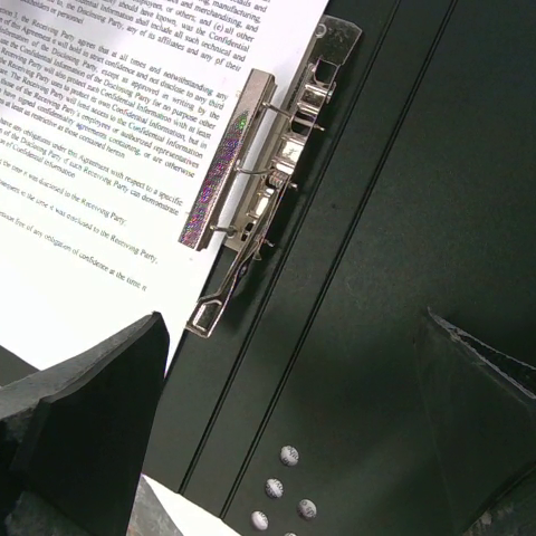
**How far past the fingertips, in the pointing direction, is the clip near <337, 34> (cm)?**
11.0 cm

